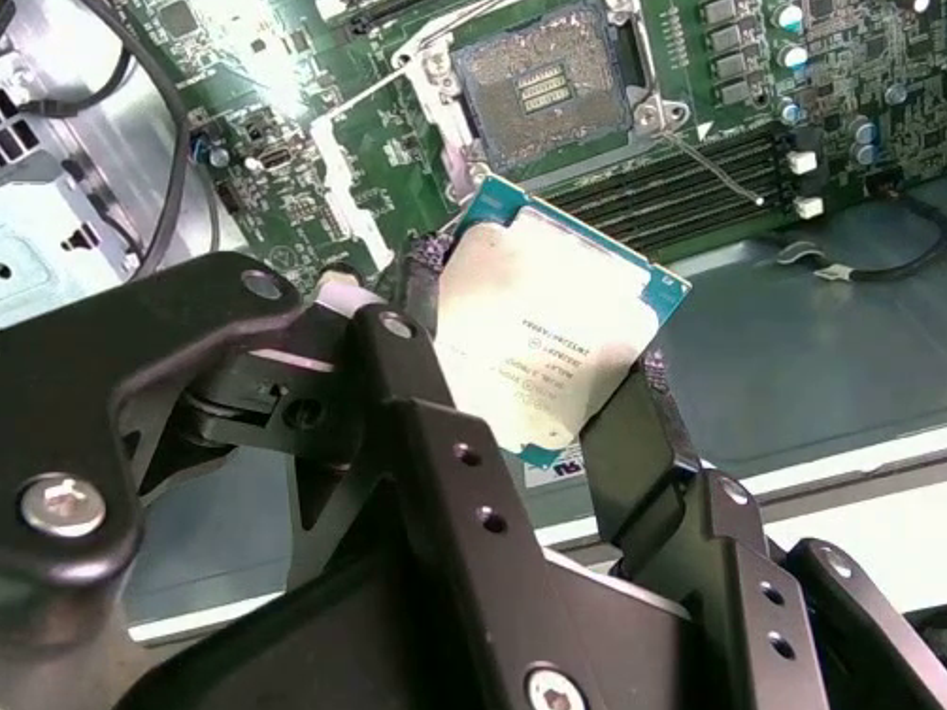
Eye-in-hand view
Width across the chip seen at (x=546, y=80), please.
0.059 meters
What's the distance to the chip seen at (x=546, y=80) from the camera position?
0.288 meters
